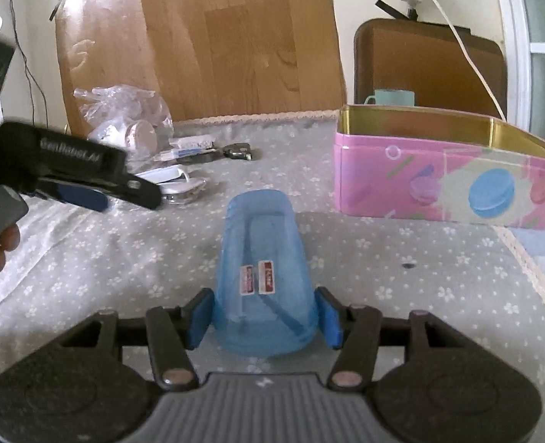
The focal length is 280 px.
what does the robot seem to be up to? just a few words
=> gripping a blue object
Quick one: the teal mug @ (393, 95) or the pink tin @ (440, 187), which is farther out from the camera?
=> The teal mug
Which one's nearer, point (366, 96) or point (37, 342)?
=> Point (37, 342)
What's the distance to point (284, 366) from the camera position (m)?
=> Approx. 0.124 m
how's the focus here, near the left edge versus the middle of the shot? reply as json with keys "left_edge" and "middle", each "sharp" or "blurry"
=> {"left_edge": "blurry", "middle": "sharp"}
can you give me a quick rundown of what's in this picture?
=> a black gripper is reaching over a grey speckled tabletop, with a smooth blue object between its jaws. there's an open pink box with a yellowish inside on the right, and a blurry dark gripper-like thing on the left. further back are some small items, clear plastic, a teal mug and brown wooden panels.
